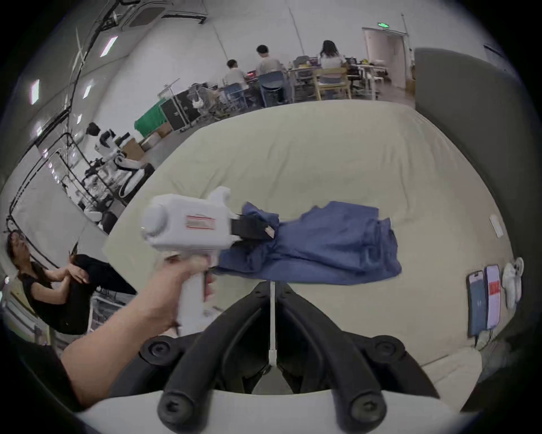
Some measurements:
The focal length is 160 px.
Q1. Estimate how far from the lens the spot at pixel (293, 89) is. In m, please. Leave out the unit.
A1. 2.588

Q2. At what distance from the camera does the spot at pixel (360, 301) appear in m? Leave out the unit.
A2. 0.232

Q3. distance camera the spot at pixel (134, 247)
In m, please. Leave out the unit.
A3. 0.524

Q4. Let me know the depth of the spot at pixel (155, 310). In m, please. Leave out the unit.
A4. 0.143

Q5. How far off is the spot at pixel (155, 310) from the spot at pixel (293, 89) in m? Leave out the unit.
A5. 3.714

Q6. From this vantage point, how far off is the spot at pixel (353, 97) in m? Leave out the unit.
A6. 2.453

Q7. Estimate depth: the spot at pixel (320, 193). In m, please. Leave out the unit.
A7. 0.412

